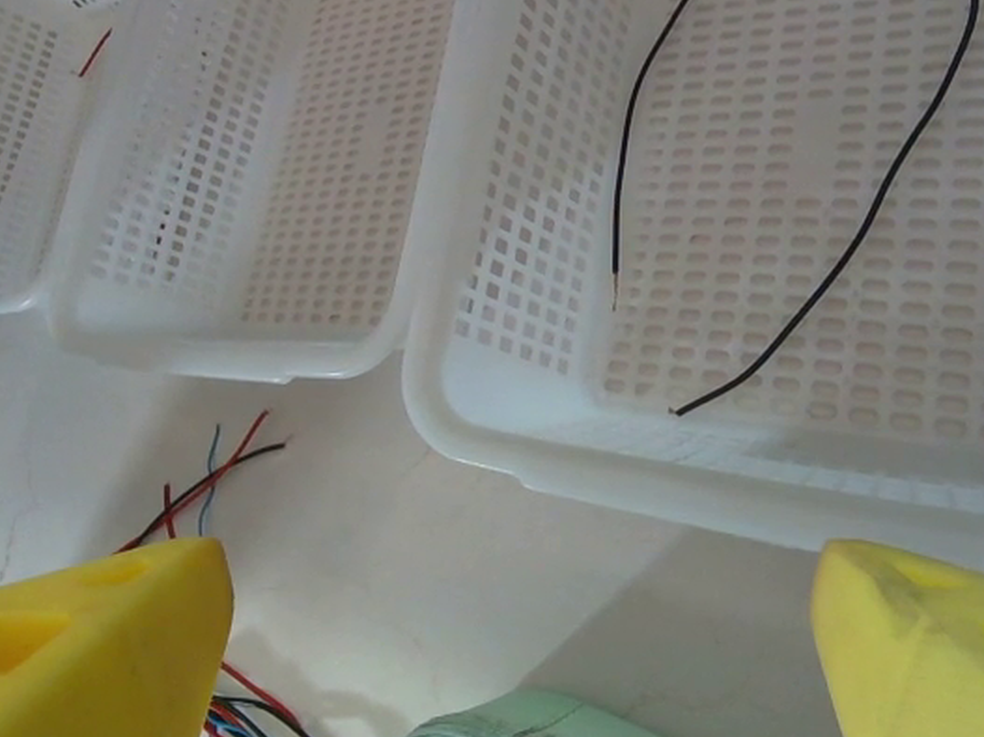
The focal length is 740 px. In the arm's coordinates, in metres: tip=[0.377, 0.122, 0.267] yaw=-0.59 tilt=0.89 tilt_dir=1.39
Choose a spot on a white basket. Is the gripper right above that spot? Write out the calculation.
White basket: pixel (932, 415)
Where the gripper would land: (781, 571)
Error right in the picture: about 0.065 m
Error up in the picture: about 0.059 m
Picture right, in the arm's axes = (cos(yaw), sin(yaw)) = (cos(-0.59), sin(-0.59)) = (0.831, -0.556)
Picture up, in the arm's axes = (-sin(yaw), cos(yaw)) = (0.556, 0.831)
Move = error right * picture right + error up * picture up = 0.065 * (0.831, -0.556) + 0.059 * (0.556, 0.831) = (0.087, 0.013) m
Target = tip + move = (0.377, 0.122) + (0.087, 0.013) = (0.464, 0.135) m
Length of the move = sqrt(0.087^2 + 0.013^2) = 0.088 m
Lined up (within 0.02 m)? 0.088 >= 0.02, so no
